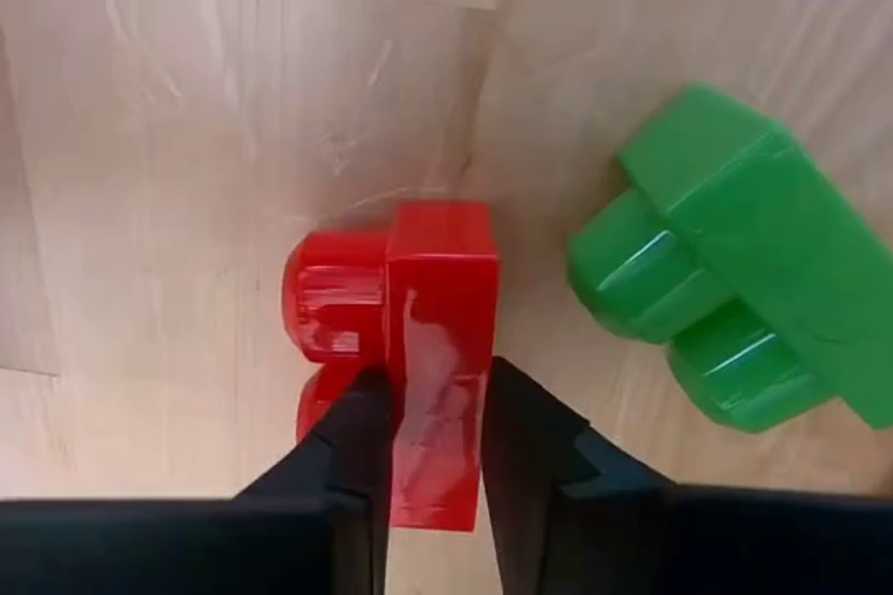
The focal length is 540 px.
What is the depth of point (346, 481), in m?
0.062
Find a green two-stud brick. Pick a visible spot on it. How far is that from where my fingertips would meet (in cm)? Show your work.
Where the fingertips would meet: at (424, 396), depth ≈ 11.0 cm
Green two-stud brick: at (731, 266), depth ≈ 8.0 cm
Forward = object depth - fingertip depth = 8.0 - 11.0 = -3.0 cm
Right of the fingertips ≈ 4.4 cm
Down from the fingertips ≈ -2.5 cm
Straight-line distance = sqrt(forward^2 + right^2 + down^2) = sqrt((-3.0)^2 + 4.4^2 + (-2.5)^2) = 5.9 cm
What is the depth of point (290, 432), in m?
0.139
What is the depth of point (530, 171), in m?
0.106
